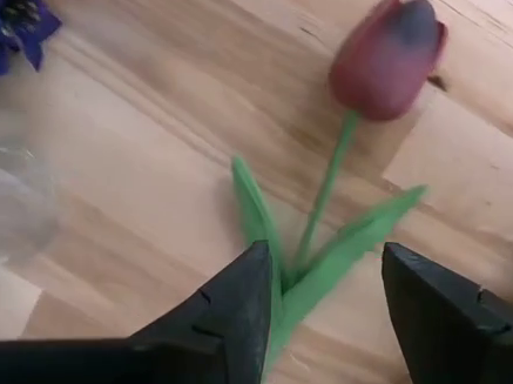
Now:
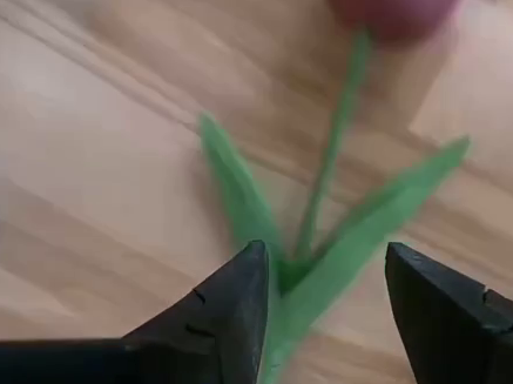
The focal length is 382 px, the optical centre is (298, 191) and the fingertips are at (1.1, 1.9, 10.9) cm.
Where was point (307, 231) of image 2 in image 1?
[303, 247]
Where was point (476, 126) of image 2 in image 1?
[430, 178]
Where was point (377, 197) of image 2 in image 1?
[358, 224]
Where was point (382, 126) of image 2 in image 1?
[363, 174]
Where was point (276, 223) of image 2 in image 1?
[280, 239]
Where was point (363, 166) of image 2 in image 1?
[348, 201]
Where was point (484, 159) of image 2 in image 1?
[435, 201]
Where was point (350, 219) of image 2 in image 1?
[337, 238]
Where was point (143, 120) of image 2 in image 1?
[187, 156]
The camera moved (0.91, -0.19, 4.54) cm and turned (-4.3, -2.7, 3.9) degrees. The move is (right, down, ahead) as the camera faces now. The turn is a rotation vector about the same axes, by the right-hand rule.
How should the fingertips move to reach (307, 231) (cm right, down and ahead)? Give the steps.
In image 1: (303, 247)
Lens distortion: small
With the camera's turn undone = (303, 247) rotated by (4.3, 2.7, -3.9) degrees = (324, 217)
Parallax in x = 324 - 307 = 17 px
Pixels from centre = 324 - 298 = 26 px
Depth = (focal length * move right - pixels from centre * move ahead) / parallax = (382 * 0.91 - 26 * 4.54) / 17 = (347.62 - 118.04) / 17 = 229.58 / 17 = 13.5 cm
Right of the camera = (x - centre x) * depth / focal length = (307 - 298) * 13.5 / 382 = 0.3 cm
Down from the camera = (y - centre y) * depth / focal length = (231 - 191) * 13.5 / 382 = 1.4 cm
Offset = (right, down, depth) - fingertips = (0.3, 1.4, 13.5) - (1.1, 1.9, 10.9) = (-0.8, -0.5, 2.6) cm
Would closing now pinch that exact spot? no
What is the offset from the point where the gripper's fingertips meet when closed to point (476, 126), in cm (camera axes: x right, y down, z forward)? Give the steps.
In image 1: (430, 178)
Lens distortion: small
With the camera's turn undone = (430, 178) rotated by (4.3, 2.7, -3.9) degrees = (449, 139)
Parallax in x = 449 - 476 = -27 px
Pixels from centre = 449 - 298 = 151 px
Depth = (focal length * move right - pixels from centre * move ahead) / parallax = (382 * 0.91 - 151 * 4.54) / (-27) = (347.62 - 685.54) / (-27) = -337.92 / (-27) = 12.5 cm
Right of the camera = (x - centre x) * depth / focal length = (476 - 298) * 12.5 / 382 = 5.8 cm
Down from the camera = (y - centre y) * depth / focal length = (126 - 191) * 12.5 / 382 = -2.1 cm
Offset = (right, down, depth) - fingertips = (5.8, -2.1, 12.5) - (1.1, 1.9, 10.9) = (4.7, -4.0, 1.6) cm
Would closing now pinch that exact spot? no
